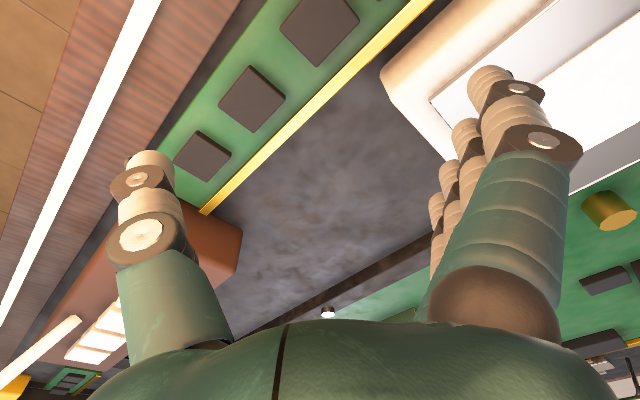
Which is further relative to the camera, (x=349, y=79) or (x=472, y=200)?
(x=349, y=79)

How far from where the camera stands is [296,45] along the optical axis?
0.694 feet

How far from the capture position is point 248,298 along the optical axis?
1.692 feet

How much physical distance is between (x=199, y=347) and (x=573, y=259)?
0.553m

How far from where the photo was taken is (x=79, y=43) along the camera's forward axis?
21.6 cm

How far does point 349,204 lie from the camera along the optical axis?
362mm

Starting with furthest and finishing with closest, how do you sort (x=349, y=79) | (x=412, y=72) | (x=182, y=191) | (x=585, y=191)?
(x=585, y=191) > (x=182, y=191) > (x=349, y=79) > (x=412, y=72)

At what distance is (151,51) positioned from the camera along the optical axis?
221 millimetres

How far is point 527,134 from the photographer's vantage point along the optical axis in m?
0.075

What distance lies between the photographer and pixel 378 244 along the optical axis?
42.1 centimetres

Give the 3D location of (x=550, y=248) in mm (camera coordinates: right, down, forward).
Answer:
(40, 8, 50)

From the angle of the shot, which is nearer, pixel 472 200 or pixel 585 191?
pixel 472 200

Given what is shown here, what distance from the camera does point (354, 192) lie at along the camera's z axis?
34.8cm

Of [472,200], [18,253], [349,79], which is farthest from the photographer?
[18,253]

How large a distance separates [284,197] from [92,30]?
0.722 feet

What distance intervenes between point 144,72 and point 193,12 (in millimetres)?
65

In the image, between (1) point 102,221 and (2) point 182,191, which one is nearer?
(2) point 182,191

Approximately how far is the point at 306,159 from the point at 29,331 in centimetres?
68.4

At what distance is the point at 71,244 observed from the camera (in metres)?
0.375

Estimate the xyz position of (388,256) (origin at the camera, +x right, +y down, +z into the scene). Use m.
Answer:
(0.104, 0.085, 0.440)

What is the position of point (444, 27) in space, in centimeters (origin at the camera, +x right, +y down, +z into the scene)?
(8.6, -11.9, 20.1)

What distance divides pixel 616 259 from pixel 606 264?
1.5 centimetres

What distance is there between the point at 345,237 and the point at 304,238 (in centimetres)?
5.7
